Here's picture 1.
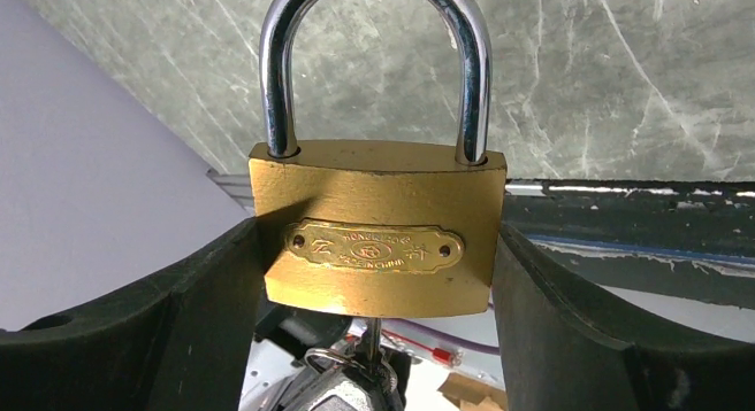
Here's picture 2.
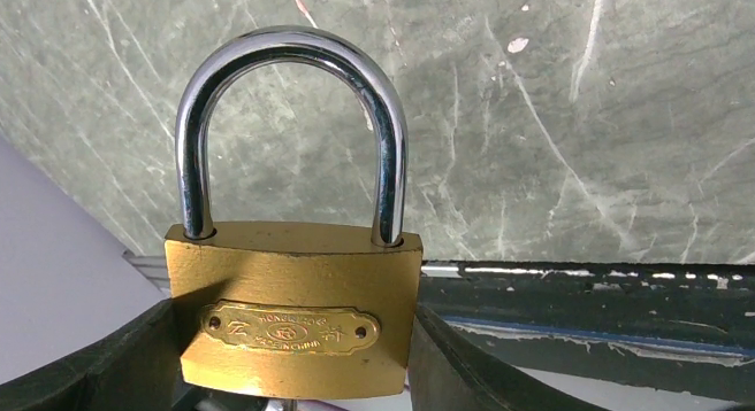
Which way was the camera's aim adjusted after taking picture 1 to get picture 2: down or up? up
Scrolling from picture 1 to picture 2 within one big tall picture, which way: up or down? up
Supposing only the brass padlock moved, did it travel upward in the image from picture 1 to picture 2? no
